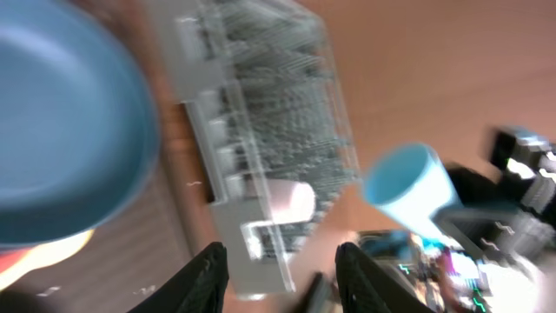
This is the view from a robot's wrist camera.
Is the dark blue plate seen at column 80, row 139's pixel x-coordinate greater than half the image width?
Answer: no
To keep clear of the light blue cup seen at column 408, row 187, which way should the gripper head, right or left, from the camera's view?
Answer: left
Was the camera aimed too far right to have the dark blue plate seen at column 80, row 139 centred?
Answer: yes
